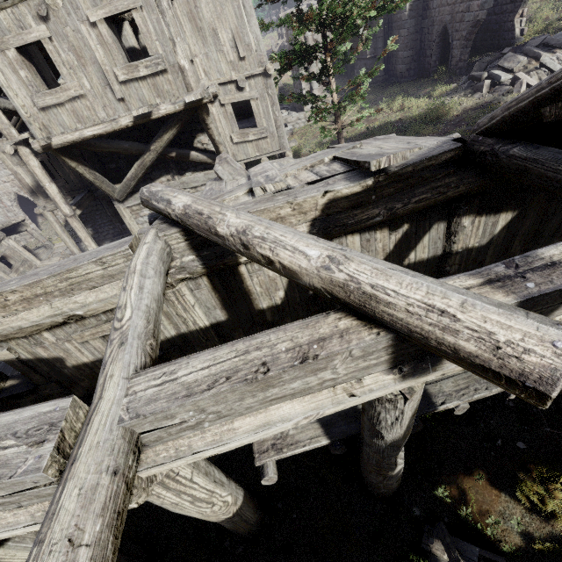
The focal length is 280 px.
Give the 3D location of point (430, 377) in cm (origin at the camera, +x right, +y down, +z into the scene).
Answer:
(119, 76, 223)

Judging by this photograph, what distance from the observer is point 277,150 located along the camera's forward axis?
11.4 meters

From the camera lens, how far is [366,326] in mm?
2002

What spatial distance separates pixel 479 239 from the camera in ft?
16.4

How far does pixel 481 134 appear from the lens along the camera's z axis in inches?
147

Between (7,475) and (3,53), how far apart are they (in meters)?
10.0

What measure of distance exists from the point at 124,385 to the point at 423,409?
4.16m

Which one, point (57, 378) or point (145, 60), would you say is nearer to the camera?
point (57, 378)

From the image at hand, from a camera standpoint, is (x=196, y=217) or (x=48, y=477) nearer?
(x=48, y=477)

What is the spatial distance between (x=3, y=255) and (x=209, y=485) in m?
19.9

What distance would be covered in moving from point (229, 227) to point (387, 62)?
27815 mm

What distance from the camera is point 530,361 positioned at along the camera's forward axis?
1.33 m

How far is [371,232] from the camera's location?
14.7ft

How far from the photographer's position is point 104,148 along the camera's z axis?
353 inches

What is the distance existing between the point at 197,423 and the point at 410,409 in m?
1.92

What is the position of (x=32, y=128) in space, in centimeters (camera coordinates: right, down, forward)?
(-695, -425, 785)

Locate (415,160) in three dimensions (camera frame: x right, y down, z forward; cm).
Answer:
(181, -163, 378)

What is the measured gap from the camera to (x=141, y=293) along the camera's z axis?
278 cm

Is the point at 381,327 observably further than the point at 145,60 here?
No

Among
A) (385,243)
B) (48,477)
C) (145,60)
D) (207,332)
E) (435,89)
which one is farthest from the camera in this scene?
(435,89)

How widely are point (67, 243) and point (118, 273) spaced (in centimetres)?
1425

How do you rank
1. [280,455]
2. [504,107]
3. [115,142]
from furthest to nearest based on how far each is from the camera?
1. [115,142]
2. [280,455]
3. [504,107]

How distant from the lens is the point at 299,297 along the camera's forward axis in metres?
5.14
